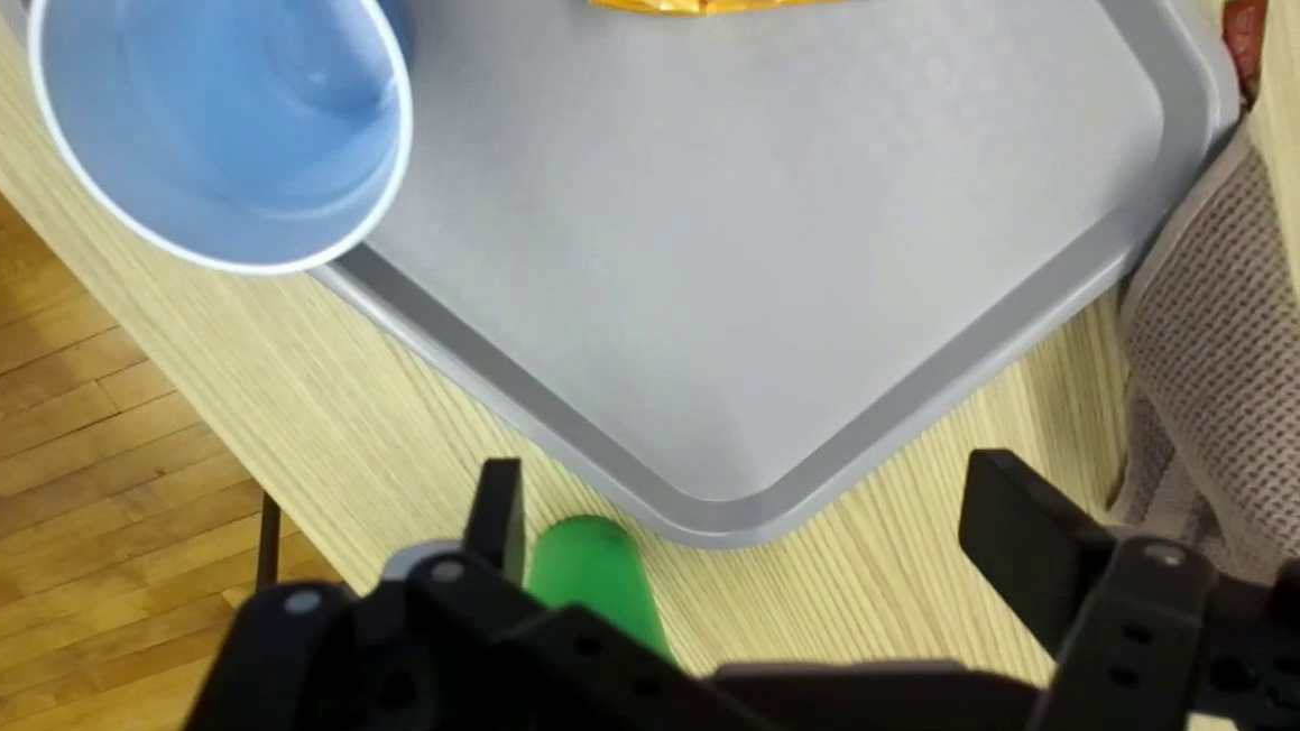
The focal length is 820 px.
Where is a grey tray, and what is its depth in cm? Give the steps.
Pixel: (763, 258)
Opposite edges: (312, 274), (1127, 274)
Size in the image = 1127 - 312 = 815 px
Real size ≈ 34.5 cm
Distance = focal length · real size / size in the image = 820 · 34.5 / 815 = 34.7 cm
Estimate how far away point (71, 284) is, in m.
1.120
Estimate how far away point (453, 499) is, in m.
0.418
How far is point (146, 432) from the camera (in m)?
1.236
